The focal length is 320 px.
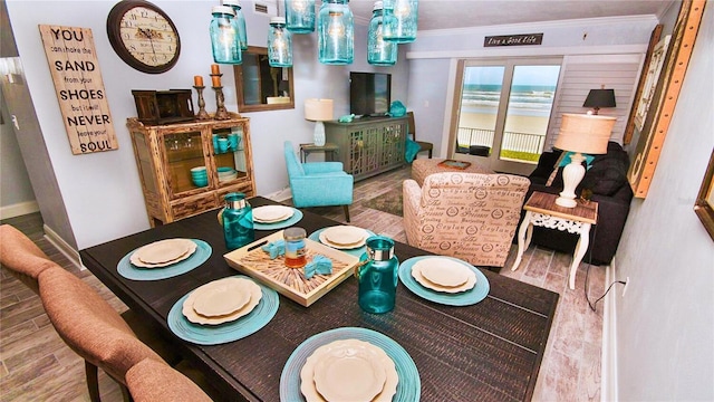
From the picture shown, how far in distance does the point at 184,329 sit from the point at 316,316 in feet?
1.29

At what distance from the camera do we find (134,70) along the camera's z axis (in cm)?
265

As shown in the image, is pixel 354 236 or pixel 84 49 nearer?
pixel 354 236

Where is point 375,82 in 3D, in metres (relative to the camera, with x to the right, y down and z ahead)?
(0.29, -1.89, 5.10)

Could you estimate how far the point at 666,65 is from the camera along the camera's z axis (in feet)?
7.86

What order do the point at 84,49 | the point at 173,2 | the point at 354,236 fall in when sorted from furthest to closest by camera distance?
the point at 173,2 → the point at 84,49 → the point at 354,236

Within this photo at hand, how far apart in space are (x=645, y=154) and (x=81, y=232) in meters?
4.23

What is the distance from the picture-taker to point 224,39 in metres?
1.69

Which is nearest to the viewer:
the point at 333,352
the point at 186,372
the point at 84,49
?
the point at 333,352

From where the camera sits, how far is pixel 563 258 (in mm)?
2902

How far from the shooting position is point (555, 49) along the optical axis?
185 inches

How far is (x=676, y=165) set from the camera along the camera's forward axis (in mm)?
1586

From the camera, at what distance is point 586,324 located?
207 cm

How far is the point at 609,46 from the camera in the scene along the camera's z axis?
4316 mm

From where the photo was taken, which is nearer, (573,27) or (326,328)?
(326,328)

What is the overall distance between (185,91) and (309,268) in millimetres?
2290

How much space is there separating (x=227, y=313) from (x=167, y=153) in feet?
6.79

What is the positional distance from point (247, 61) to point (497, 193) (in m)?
2.94

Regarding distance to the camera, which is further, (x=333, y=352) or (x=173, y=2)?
(x=173, y=2)

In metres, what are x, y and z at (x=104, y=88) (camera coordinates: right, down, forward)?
(-1.97, -0.87, 2.50)

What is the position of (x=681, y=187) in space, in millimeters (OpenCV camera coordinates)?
(1452, -62, 1437)

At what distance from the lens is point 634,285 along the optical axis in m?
1.75

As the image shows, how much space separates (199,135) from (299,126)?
169 cm
